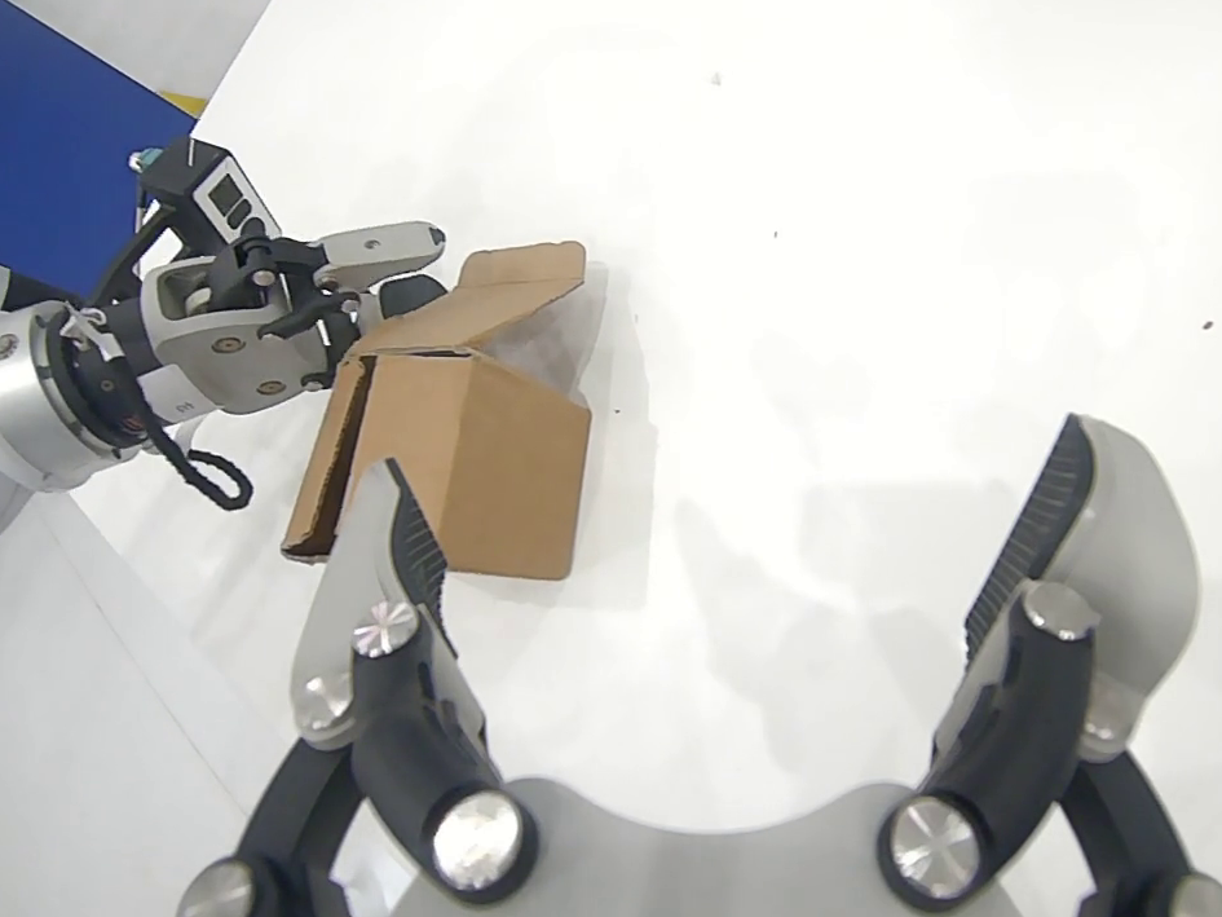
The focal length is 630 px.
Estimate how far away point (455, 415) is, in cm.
23.3
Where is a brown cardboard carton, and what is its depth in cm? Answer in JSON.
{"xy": [488, 445], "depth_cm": 24.4}
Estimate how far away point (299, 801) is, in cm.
7.4
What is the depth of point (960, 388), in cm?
24.4
